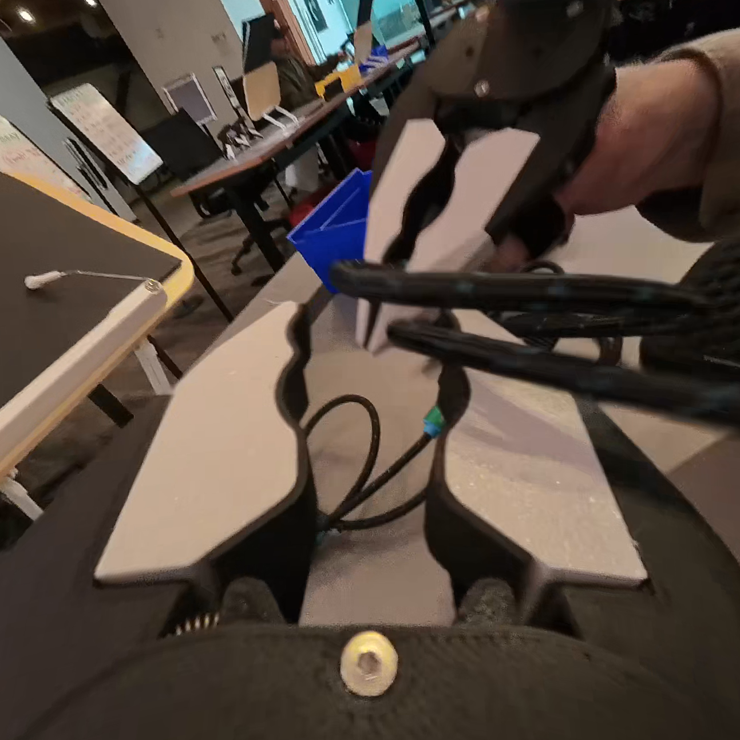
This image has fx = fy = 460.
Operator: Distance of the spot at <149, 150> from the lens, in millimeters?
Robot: 1656
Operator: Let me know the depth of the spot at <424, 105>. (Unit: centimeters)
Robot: 19.5
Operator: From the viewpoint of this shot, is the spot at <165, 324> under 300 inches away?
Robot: Yes.
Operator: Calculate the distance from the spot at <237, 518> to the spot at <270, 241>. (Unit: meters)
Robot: 2.805
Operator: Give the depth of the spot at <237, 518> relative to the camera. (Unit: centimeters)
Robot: 7.0
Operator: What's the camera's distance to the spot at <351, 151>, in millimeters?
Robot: 3447
